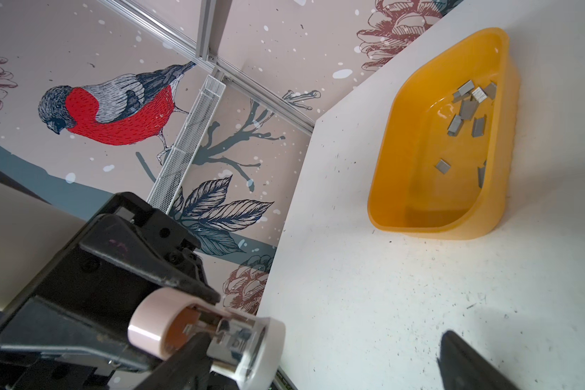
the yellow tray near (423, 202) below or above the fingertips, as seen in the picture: above
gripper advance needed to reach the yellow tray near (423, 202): 25 centimetres
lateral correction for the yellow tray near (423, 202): right
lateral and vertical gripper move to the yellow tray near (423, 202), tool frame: 15 centimetres to the right / 6 centimetres down
